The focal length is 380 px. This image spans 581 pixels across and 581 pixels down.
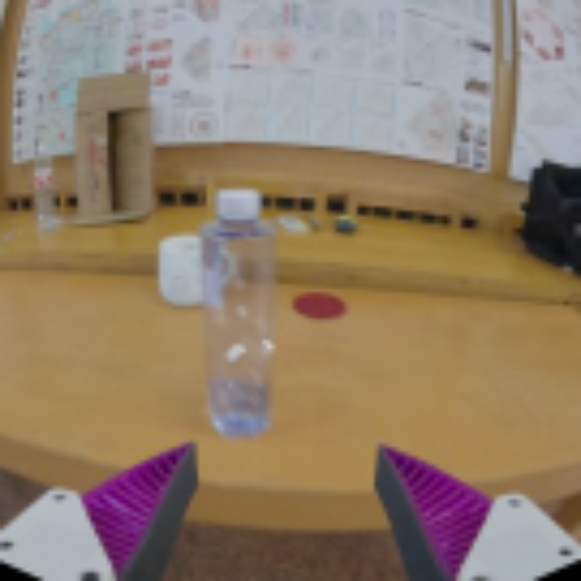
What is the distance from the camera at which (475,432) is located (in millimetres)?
370

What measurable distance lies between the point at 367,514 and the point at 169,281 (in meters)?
0.440

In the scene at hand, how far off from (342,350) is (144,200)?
747 millimetres

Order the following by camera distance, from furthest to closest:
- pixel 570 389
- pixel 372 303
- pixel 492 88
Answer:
pixel 492 88, pixel 372 303, pixel 570 389

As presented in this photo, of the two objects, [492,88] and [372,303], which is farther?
[492,88]

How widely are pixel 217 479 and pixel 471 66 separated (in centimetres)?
125.2

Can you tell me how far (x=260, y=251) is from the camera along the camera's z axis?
0.294 meters

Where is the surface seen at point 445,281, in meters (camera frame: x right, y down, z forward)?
(0.306, -0.020, 0.703)

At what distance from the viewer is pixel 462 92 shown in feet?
3.168

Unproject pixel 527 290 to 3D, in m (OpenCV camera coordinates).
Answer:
(0.518, -0.006, 0.707)

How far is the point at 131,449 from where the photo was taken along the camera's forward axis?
323 millimetres

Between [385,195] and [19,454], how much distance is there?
1.111m

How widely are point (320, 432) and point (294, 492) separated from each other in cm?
8.0

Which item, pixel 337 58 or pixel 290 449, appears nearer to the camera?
pixel 290 449

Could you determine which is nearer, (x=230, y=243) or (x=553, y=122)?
(x=230, y=243)

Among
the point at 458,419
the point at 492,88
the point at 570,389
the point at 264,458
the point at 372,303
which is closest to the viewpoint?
the point at 264,458

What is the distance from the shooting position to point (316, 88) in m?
0.991

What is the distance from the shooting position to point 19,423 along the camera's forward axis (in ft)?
1.046

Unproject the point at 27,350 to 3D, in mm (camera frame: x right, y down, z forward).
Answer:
(-382, 83, 444)

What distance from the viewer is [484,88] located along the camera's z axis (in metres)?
0.952

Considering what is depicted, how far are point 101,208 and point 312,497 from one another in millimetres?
933

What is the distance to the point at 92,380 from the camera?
410 mm

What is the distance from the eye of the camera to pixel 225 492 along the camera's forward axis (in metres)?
0.306
